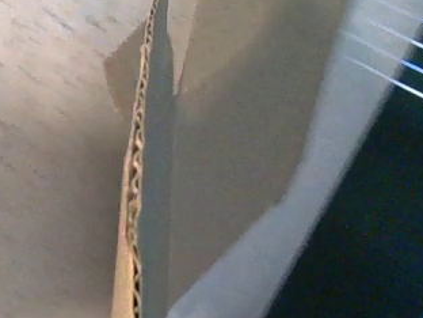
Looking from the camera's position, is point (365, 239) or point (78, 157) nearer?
point (78, 157)

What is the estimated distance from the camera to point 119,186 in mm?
278

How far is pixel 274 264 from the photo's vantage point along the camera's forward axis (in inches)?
22.88

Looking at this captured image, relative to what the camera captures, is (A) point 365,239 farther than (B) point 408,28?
Yes

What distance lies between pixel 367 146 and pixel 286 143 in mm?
159

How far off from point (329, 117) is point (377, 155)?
0.387 ft

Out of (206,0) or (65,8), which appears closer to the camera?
(65,8)

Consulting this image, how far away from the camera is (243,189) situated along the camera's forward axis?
40.3 cm

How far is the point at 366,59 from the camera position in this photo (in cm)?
43.4

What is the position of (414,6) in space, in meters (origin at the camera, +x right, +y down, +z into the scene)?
(0.154, -0.117, 0.445)

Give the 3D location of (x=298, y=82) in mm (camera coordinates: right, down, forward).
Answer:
(57, -50, 370)

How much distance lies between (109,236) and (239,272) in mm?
235

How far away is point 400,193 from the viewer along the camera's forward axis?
535 mm

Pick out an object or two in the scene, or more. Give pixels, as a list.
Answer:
- box [151, 146]

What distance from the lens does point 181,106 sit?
0.281 metres

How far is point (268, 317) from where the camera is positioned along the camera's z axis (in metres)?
0.679

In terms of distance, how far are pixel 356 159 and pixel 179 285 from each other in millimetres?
237

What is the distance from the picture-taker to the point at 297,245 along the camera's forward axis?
1.970 ft
